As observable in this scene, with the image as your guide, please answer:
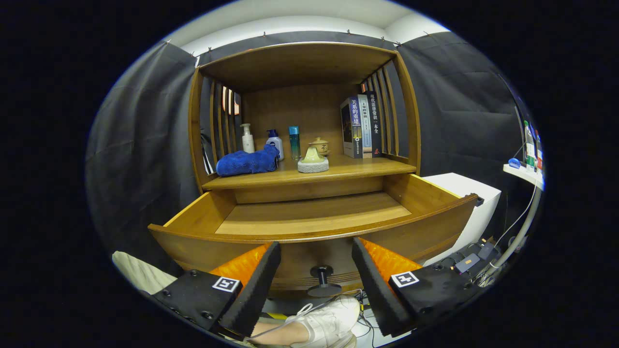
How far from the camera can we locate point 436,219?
147 millimetres

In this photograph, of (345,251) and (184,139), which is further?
(184,139)

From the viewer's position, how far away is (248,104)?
581mm

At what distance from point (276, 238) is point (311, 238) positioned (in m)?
0.03

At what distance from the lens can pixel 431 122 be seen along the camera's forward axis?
91.4 cm

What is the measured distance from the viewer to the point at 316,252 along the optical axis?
143mm

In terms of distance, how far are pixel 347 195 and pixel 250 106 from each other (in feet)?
1.92

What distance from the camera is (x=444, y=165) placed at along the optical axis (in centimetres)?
98.4

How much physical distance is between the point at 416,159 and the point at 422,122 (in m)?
0.97

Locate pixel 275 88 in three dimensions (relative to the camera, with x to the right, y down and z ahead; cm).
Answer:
(-16.9, -46.3, 56.6)

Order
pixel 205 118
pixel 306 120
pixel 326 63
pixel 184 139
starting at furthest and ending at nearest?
pixel 205 118
pixel 184 139
pixel 306 120
pixel 326 63

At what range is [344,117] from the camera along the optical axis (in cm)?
57.1

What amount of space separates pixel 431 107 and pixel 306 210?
132.0 cm

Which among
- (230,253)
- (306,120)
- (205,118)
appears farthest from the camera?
(205,118)

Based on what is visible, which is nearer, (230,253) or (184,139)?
(230,253)

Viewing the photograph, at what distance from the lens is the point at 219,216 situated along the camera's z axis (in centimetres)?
35.9

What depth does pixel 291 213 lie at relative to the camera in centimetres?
40.9

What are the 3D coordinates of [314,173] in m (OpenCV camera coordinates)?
(0.001, -0.019, 0.362)

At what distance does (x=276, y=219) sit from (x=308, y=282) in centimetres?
25.1

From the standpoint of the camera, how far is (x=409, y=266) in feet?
0.26

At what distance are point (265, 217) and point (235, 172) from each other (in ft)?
0.53

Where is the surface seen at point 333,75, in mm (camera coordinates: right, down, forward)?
(76, -465, 475)

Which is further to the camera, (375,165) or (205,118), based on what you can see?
(205,118)
